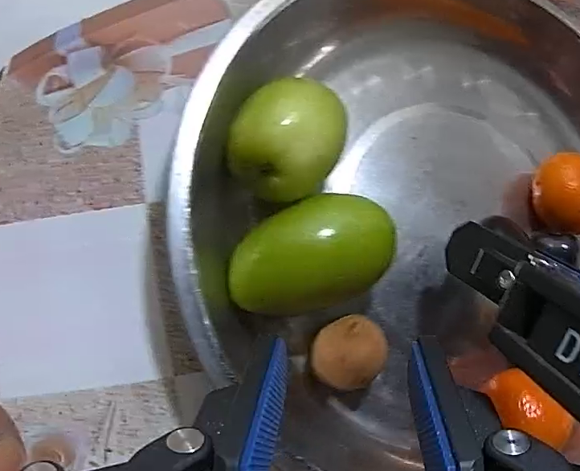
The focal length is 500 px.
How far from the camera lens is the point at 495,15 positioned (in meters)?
0.203

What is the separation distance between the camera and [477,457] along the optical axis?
0.070 metres

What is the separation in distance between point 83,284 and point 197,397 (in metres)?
0.056

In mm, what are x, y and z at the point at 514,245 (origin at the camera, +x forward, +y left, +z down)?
(135, -66, 3)

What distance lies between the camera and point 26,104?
6.71 inches

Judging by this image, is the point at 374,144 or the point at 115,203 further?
the point at 374,144

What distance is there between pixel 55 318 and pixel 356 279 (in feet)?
0.346

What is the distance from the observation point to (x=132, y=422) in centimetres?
15.8

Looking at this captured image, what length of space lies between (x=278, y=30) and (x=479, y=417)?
0.145 m

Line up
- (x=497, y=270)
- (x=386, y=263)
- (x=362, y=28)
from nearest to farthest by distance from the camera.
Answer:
(x=497, y=270)
(x=386, y=263)
(x=362, y=28)

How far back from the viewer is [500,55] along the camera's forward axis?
0.215 meters

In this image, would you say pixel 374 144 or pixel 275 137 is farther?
pixel 374 144

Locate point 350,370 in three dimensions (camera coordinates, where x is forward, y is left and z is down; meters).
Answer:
(0.156, -0.019, 0.044)

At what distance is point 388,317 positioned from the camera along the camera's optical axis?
18.5 cm

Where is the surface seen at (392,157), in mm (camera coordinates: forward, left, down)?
(199, -42, -32)

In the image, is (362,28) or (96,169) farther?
(362,28)

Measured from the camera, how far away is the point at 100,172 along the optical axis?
0.567ft

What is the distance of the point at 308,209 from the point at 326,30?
8.1cm

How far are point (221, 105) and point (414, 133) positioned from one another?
8.9 centimetres

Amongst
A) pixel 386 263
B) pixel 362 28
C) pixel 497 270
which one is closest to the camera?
pixel 497 270

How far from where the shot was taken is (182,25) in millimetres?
190

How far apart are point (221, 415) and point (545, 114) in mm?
216

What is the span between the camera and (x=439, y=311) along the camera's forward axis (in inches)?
7.47
